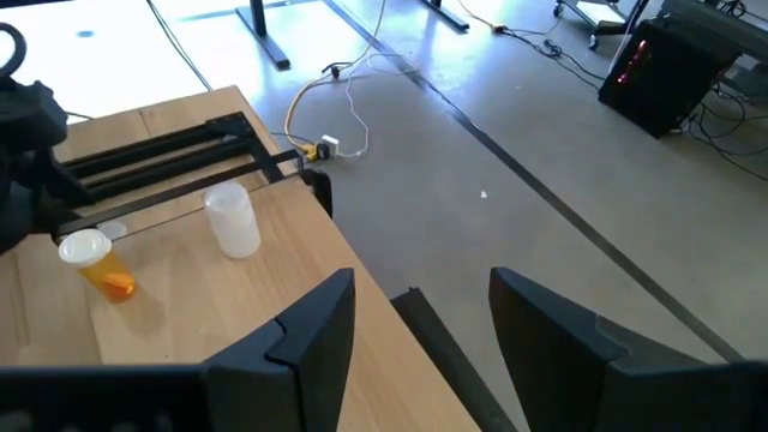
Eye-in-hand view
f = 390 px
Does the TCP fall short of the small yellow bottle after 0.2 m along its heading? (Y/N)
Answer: N.
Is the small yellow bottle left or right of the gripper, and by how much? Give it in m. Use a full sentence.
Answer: I need to move sideways to line up with the small yellow bottle, and the move is 0.211 m to the left.
